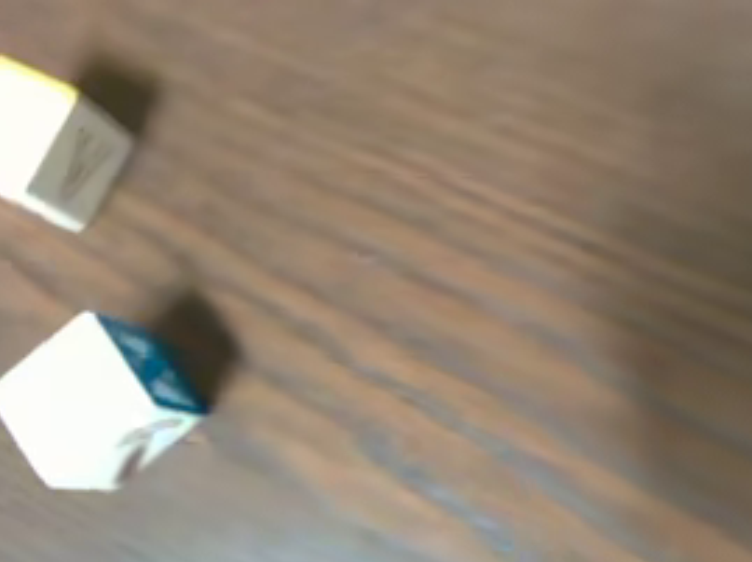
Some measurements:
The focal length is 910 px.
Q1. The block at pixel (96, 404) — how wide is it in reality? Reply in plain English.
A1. The real width of the block at pixel (96, 404) is roughly 40 millimetres.

